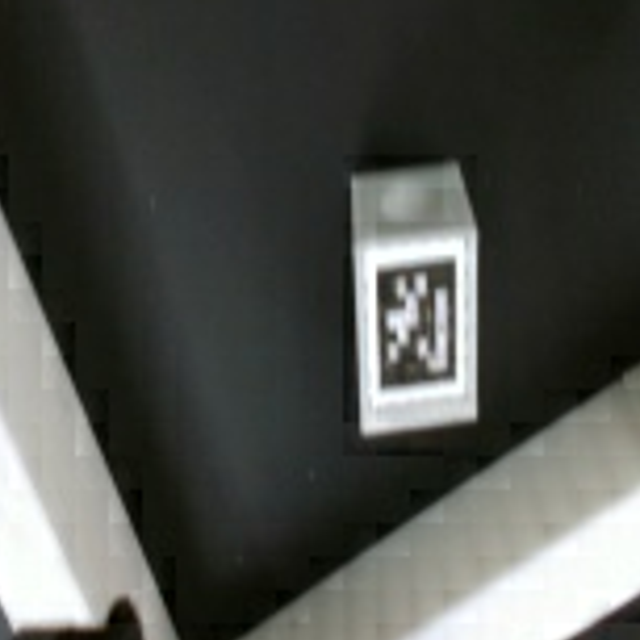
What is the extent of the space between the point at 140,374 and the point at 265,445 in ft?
0.13

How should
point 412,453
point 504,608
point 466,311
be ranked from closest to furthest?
point 466,311
point 504,608
point 412,453

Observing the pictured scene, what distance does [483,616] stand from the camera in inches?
7.25

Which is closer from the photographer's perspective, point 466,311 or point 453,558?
point 466,311

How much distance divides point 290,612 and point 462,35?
0.385ft

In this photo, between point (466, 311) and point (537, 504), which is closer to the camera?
point (466, 311)

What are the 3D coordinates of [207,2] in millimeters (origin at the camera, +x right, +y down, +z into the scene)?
(-29, -47, 176)

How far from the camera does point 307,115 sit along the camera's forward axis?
0.599 ft

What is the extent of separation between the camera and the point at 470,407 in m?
0.17

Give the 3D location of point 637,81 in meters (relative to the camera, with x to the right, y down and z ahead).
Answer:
(0.088, -0.037, 0.176)

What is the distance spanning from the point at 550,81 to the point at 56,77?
133mm

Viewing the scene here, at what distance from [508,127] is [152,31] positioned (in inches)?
3.82

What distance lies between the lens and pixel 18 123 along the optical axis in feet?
0.61

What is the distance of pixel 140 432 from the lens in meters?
0.21

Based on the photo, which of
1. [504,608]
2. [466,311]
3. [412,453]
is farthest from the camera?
[412,453]

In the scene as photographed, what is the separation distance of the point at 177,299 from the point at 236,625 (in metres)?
0.07

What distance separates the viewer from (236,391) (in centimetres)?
20.4

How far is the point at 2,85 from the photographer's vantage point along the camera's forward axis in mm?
184

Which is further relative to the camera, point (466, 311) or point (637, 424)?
point (637, 424)

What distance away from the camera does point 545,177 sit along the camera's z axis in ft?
0.60

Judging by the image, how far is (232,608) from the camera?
0.732ft

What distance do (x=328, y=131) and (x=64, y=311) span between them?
3.23 inches

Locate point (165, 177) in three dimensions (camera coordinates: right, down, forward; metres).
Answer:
(-0.043, -0.022, 0.189)
